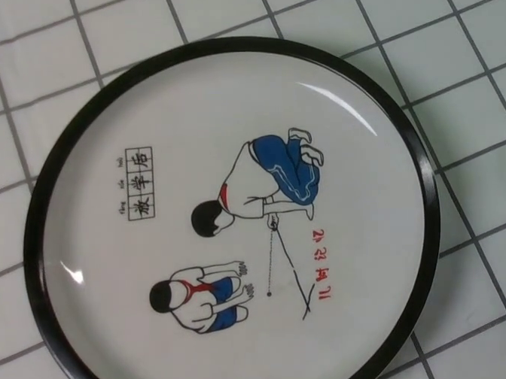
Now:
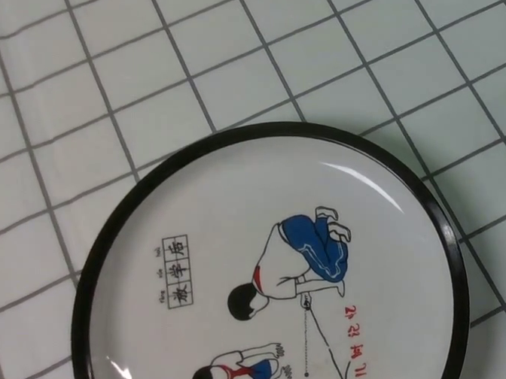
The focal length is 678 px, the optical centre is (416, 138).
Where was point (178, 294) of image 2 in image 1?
[139, 206]
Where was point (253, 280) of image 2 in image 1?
[219, 198]
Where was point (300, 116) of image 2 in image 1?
[277, 33]
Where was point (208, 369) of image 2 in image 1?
[167, 283]
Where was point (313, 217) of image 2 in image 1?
[285, 138]
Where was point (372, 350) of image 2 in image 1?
[338, 274]
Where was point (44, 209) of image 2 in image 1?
[0, 110]
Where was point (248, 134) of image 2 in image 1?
[222, 48]
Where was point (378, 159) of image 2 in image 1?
[357, 83]
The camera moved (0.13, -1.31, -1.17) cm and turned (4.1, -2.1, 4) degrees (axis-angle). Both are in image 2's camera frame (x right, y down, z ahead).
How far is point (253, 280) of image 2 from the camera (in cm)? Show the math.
Match in image 1: (219, 198)
Lens distortion: small
With the camera's turn undone = (219, 198) rotated by (-4.1, 2.1, -4) degrees = (250, 259)
Disparity in y = 259 − 280 = -21 px
Pixels from centre = 259 − 138 = 121 px
Depth = (focal length × move down − pixels from centre × move ahead) ÷ disparity = (678 × (-1.31) − 121 × (-1.17)) ÷ (-21) = (-888.18 − (-141.57)) ÷ (-21) = -746.61 ÷ (-21) = 35.6 cm
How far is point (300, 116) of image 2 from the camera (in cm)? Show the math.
Match in image 1: (277, 33)
Lens distortion: small
With the camera's turn undone = (277, 33) rotated by (-4.1, 2.1, -4) degrees = (299, 92)
Disparity in y = 92 − 116 = -24 px
Pixels from centre = 92 − 138 = -46 px
Depth = (focal length × move down − pixels from centre × move ahead) ÷ disparity = (678 × (-1.31) − (-46) × (-1.17)) ÷ (-24) = (-888.18 − 53.82) ÷ (-24) = -942 ÷ (-24) = 39.2 cm
